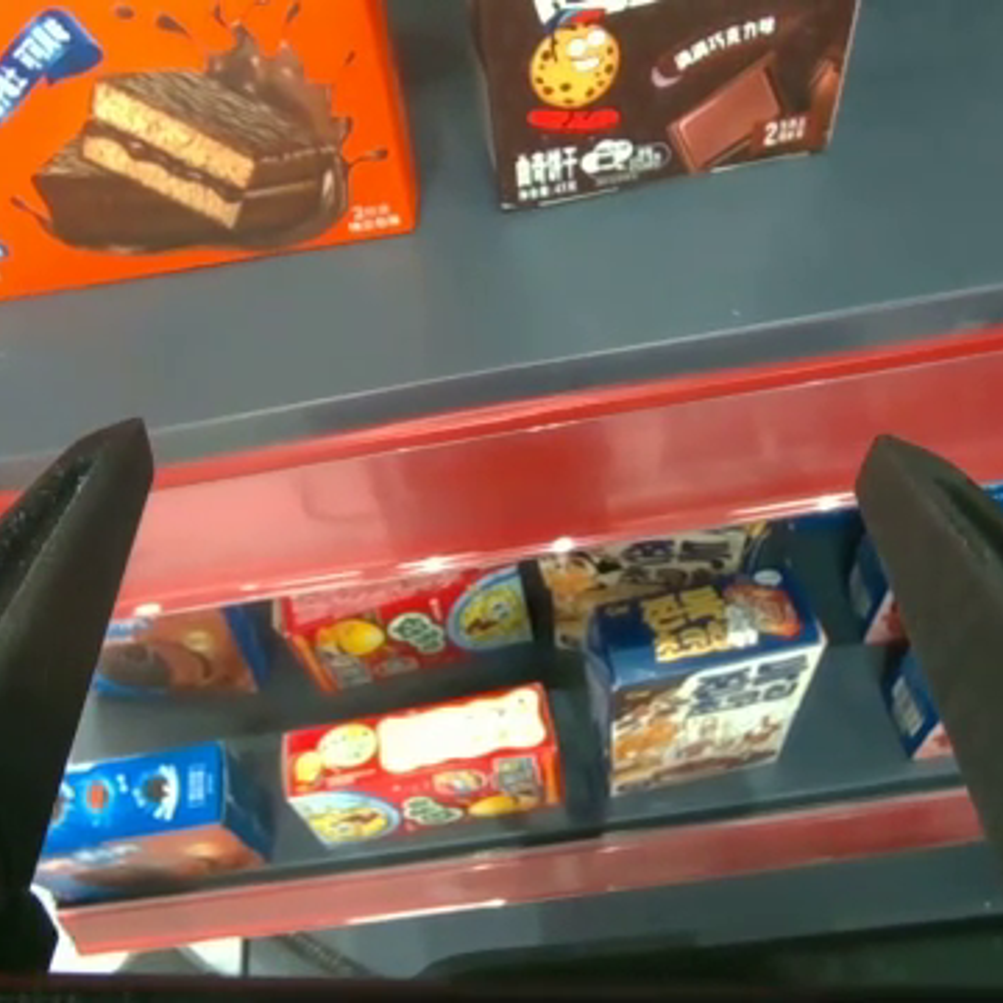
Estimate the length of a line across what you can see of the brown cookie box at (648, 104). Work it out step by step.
Physical size ≈ 9.2 cm
Opposite edges: (488, 104), (837, 104)
Size in the image = 837 − 488 = 349 px
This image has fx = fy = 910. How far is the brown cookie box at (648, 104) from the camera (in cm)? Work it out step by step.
Distance = focal length × physical size / size in the image = 910 × 9.2 / 349 = 24.0 cm
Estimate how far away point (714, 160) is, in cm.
24.1
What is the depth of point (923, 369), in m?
0.209
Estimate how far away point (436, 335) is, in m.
0.227
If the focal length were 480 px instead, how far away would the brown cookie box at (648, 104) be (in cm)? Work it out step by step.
Distance = focal length × physical size / size in the image = 480 × 9.2 / 349 = 12.7 cm
